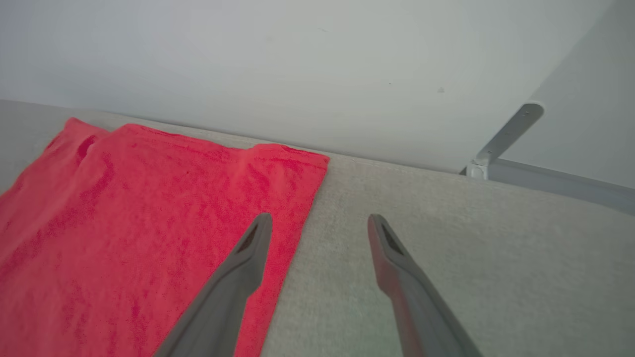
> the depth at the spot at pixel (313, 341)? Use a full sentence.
The distance between the lens and the spot at pixel (313, 341) is 185 millimetres.
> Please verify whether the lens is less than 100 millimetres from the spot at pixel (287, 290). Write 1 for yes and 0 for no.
0
